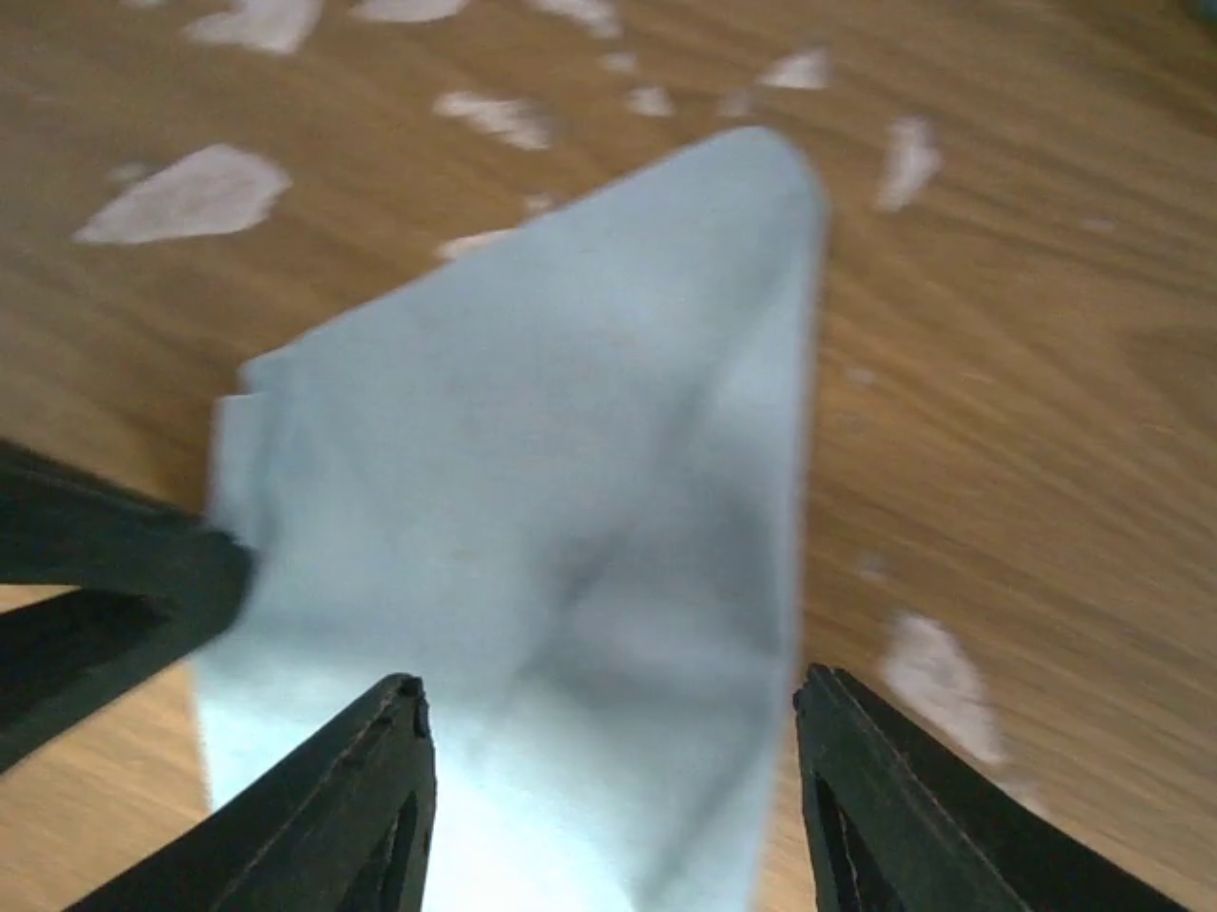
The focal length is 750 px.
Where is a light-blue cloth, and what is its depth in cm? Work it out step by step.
Pixel: (514, 485)
Opposite edges: (212, 496), (797, 533)
Size in the image = √((797 - 212)² + (533 - 496)²) = 586 px
Actual size ≈ 10.1 cm
Distance = focal length · actual size / size in the image = 750 · 10.1 / 586 = 12.9 cm
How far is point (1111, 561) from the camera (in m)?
0.123
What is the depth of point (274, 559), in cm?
12.9
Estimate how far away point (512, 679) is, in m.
0.128
